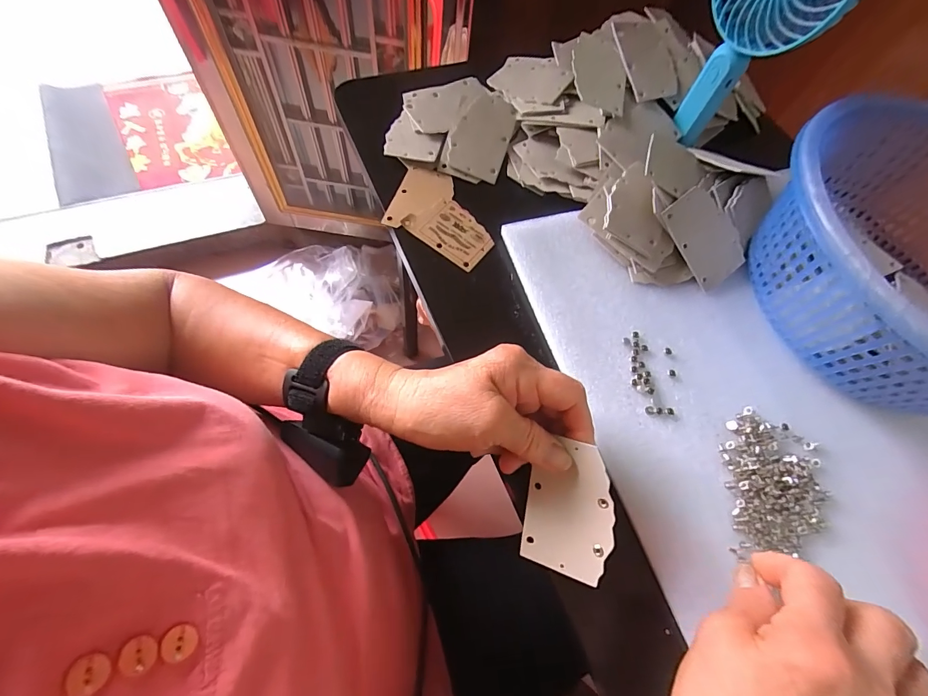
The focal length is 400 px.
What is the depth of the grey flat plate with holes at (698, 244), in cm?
35.0
